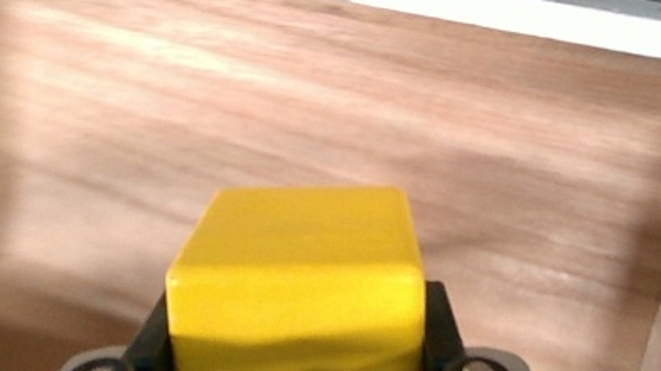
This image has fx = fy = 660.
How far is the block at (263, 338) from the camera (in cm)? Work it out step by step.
Real span: about 4.9 cm
Endpoints: (171, 338), (424, 338)
Span in pixels = 424 - 171 = 253 px
Depth = focal length * real span / span in pixels = 660 * 4.9 / 253 = 12.8 cm
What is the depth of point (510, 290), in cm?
24.5
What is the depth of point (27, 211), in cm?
28.1
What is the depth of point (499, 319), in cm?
24.8
